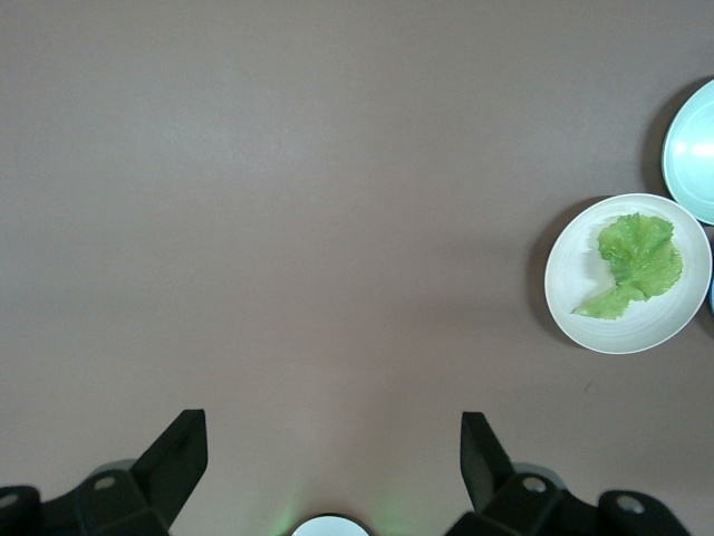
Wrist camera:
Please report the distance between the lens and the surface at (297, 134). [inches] Approximately 23.4 inches
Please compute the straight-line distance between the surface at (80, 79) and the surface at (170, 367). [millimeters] Approximately 430 millimeters
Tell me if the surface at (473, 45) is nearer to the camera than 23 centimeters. No
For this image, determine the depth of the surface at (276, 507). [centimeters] Approximately 71.3 centimeters
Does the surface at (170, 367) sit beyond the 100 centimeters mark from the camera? No
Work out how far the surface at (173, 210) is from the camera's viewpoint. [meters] Approximately 0.621 meters
